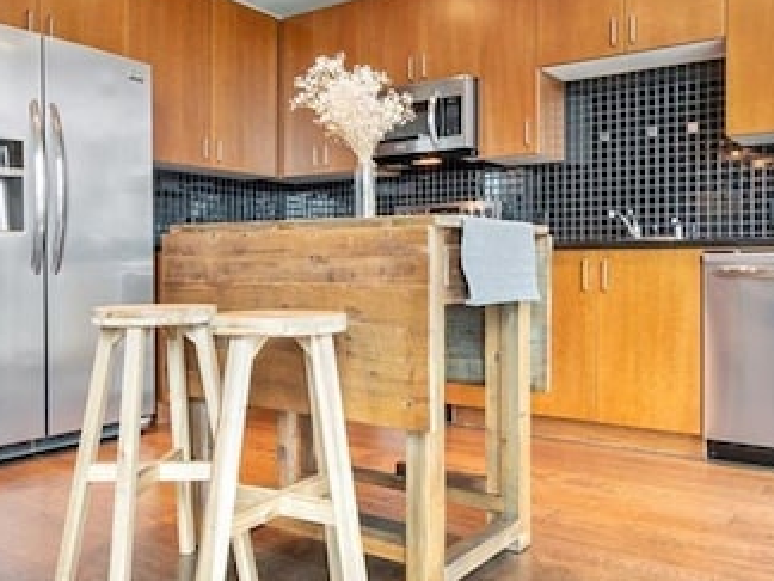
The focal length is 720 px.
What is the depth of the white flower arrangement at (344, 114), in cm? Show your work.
Endpoints: (317, 56), (404, 126)
Physical size: about 29.6 cm
Size in the image = sqrt((404 - 317)^2 + (126 - 56)^2) = 112 px
Distance from the camera = focal length * physical size / size in the image = 720 * 29.6 / 112 = 190.3 cm
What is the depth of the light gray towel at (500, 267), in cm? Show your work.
Endpoints: (499, 219), (499, 304)
Physical size: about 21.6 cm
Size in the image = 304 - 219 = 85 px
Distance from the camera = focal length * physical size / size in the image = 720 * 21.6 / 85 = 183.0 cm
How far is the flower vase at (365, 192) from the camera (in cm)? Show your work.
Endpoints: (365, 160), (366, 218)
Physical size: about 15.6 cm
Size in the image = sqrt((366 - 365)^2 + (218 - 160)^2) = 58 px
Distance from the camera = focal length * physical size / size in the image = 720 * 15.6 / 58 = 193.7 cm
